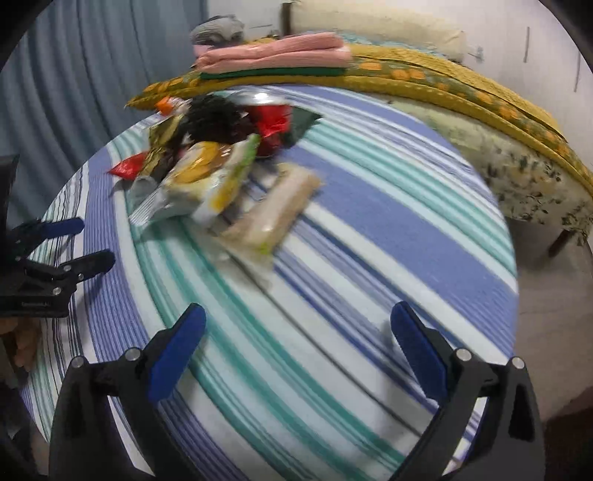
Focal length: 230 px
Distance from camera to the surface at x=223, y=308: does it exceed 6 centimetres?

Yep

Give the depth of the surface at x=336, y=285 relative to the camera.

Approximately 13 centimetres

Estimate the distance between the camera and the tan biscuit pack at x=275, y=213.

Approximately 14 centimetres

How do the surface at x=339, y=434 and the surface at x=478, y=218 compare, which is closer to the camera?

The surface at x=339, y=434

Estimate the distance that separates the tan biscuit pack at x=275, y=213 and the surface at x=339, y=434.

Approximately 13 centimetres

